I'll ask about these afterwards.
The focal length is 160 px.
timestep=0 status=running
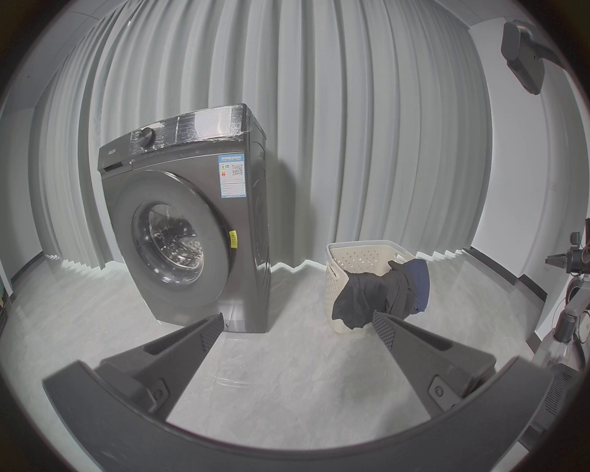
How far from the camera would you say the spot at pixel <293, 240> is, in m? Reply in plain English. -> 1.036 m, roughly.
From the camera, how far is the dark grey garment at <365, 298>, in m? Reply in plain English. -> The dark grey garment at <365, 298> sits about 0.471 m away.
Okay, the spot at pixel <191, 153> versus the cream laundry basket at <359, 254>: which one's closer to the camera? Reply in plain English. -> Going with the spot at pixel <191, 153>.
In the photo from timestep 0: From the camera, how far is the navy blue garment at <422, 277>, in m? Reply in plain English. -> That's 0.513 m.
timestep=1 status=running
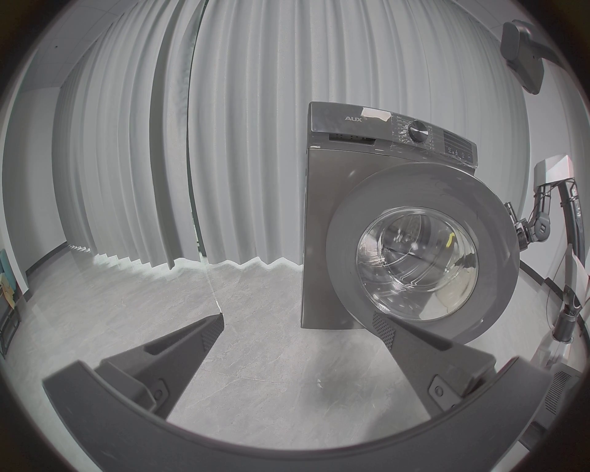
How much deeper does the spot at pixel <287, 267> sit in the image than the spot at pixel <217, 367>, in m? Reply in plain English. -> 0.664 m, approximately.
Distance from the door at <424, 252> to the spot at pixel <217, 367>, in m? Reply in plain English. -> roughly 0.907 m
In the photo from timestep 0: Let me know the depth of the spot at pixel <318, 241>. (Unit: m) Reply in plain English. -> Around 1.105 m.
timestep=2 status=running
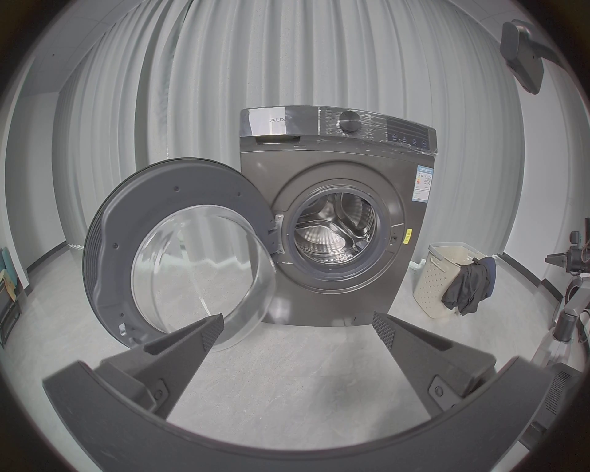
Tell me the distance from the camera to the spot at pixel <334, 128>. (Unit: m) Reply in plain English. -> The depth is 0.361 m.
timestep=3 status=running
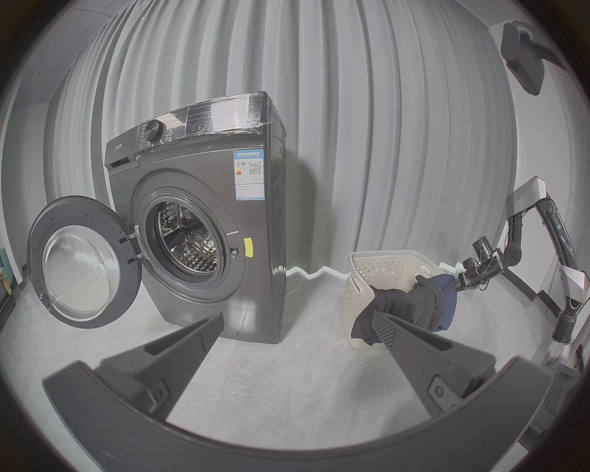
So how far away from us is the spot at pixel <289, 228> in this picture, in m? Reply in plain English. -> Looks like 0.958 m.
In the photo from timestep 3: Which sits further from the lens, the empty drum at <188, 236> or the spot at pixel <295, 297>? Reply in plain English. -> The spot at pixel <295, 297> is further.
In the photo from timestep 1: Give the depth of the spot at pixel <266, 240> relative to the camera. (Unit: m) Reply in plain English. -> Approximately 1.039 m.
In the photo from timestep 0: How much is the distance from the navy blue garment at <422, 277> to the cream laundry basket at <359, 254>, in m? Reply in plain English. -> That's roughly 0.318 m.
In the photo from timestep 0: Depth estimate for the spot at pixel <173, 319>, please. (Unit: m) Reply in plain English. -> 0.600 m from the camera.
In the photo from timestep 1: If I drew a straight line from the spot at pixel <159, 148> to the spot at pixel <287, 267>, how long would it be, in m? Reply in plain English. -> My estimate is 1.181 m.
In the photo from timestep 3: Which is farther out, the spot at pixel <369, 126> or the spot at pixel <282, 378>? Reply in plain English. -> I'd go with the spot at pixel <369, 126>.
